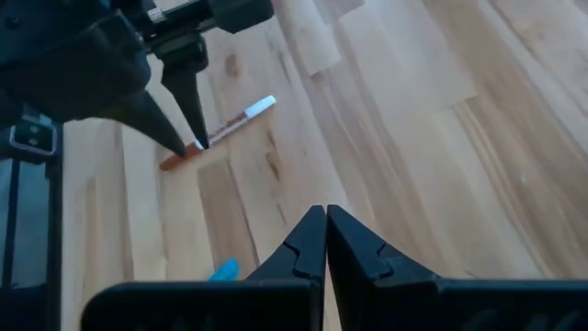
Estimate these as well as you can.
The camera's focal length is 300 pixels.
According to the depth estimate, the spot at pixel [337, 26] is 29.7 cm from the camera.
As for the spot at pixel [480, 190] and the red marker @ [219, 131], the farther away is the red marker @ [219, 131].
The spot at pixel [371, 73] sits 27.0 cm from the camera.
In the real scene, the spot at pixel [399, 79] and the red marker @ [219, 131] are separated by 18.1 cm, point to point.
